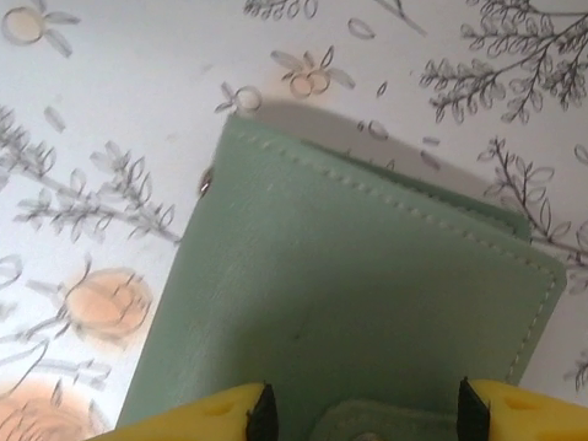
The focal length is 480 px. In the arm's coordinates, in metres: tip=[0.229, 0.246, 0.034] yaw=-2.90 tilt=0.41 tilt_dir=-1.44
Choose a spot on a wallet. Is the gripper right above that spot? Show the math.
Wallet: pixel (344, 283)
Spot straight below the gripper: (367, 389)
Offset right in the image ≈ -0.005 m
Offset up in the image ≈ 0.023 m
Image right, in the arm's axes = (cos(yaw), sin(yaw)) = (cos(-2.90), sin(-2.90)) = (-0.971, -0.239)
Image up, in the arm's axes = (-sin(yaw), cos(yaw)) = (0.239, -0.971)
Move = offset right × image right + offset up × image up = -0.005 × (-0.971, -0.239) + 0.023 × (0.239, -0.971) = (0.010, -0.021) m
Goal = tip + move = (0.229, 0.246) + (0.010, -0.021) = (0.239, 0.225) m
Distance to move = √(0.010² + (-0.021)²) = 0.023 m
Lined up (within 0.02 m)? 0.023 ≥ 0.02, so no
